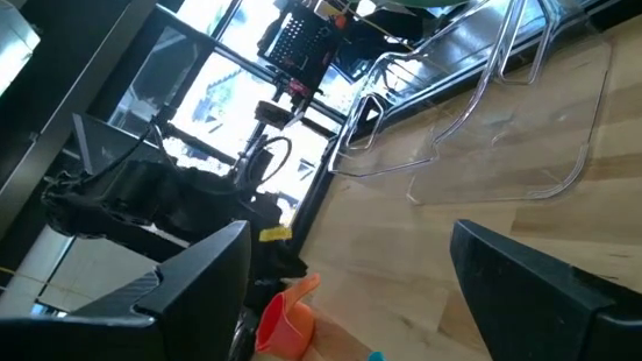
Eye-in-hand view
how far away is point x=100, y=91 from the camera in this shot 356.3 centimetres from the camera.
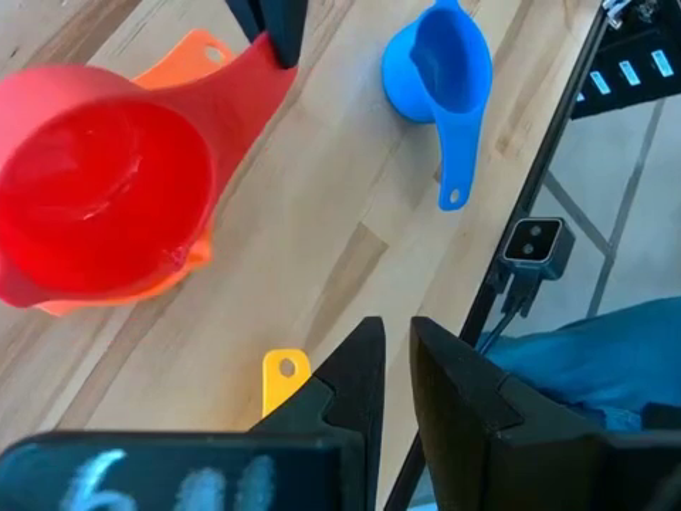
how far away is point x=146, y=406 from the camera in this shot 25.4 centimetres from the camera.
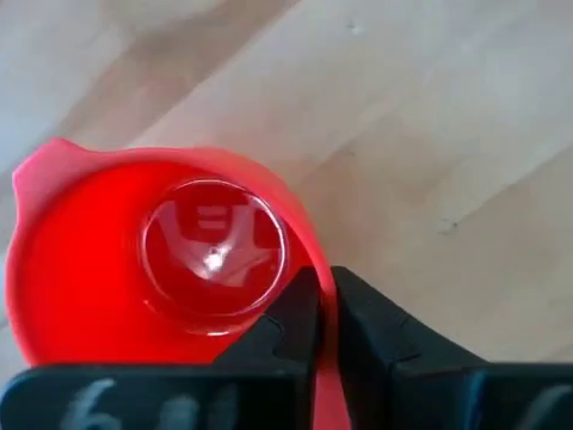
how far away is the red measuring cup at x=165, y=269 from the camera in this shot 13.1 centimetres from the camera.
